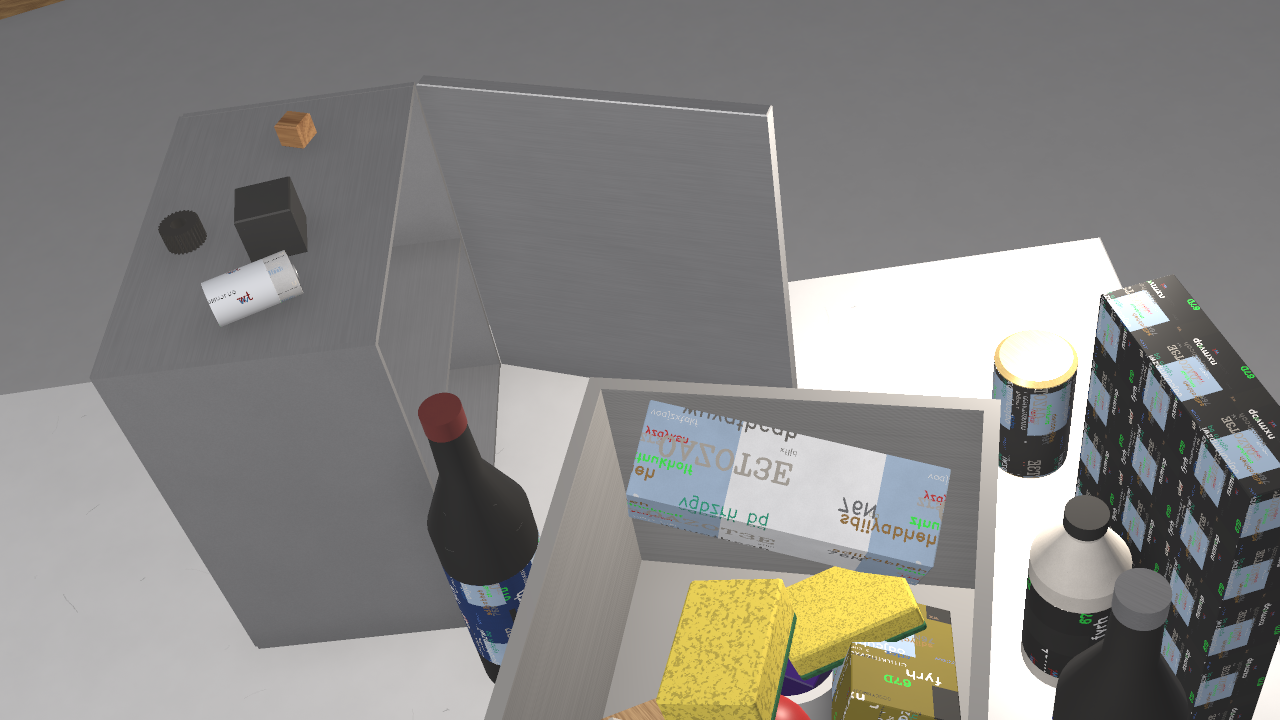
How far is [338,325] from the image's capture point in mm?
954

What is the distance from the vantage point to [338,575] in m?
1.118

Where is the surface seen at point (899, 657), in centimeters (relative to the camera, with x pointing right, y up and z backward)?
(17.9, -20.6, -96.4)

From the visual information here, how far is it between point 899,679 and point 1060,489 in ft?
1.056

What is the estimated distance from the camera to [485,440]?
1312 millimetres

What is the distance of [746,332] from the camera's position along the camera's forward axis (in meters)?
1.231

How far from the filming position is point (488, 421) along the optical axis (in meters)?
1.329

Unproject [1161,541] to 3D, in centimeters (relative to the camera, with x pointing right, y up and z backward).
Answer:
(35.6, -12.4, -95.1)

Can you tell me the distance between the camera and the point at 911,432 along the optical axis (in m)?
1.005

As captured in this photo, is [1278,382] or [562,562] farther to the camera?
[1278,382]

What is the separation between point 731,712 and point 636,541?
0.318 metres

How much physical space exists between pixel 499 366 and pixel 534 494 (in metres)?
0.170

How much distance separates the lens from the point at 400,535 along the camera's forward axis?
1083mm

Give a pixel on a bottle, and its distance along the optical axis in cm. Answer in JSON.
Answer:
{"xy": [1070, 586], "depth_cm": 97.0}

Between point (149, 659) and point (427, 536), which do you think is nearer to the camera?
point (427, 536)

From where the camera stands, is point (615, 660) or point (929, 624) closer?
point (929, 624)

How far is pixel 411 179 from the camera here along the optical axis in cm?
121.4

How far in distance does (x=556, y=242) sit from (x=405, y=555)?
309mm
